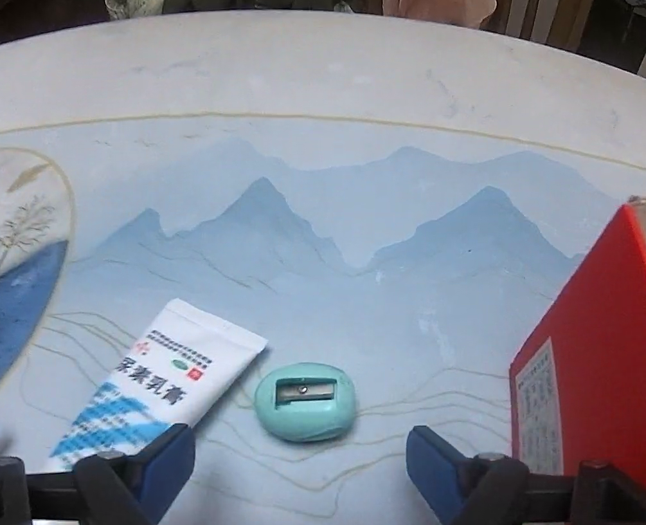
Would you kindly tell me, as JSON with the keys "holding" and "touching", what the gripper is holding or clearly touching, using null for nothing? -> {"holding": null, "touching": null}
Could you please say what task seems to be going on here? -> The gripper seems to be reaching towards small items on a tabletop, perhaps to pick one up.
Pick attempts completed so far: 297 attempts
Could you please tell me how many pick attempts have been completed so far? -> So far, 297 pick attempts have been completed.
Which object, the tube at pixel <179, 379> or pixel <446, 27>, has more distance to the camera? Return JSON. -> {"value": "pixel <446, 27>"}
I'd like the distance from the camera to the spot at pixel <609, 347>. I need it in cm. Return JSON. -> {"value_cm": 12.0}
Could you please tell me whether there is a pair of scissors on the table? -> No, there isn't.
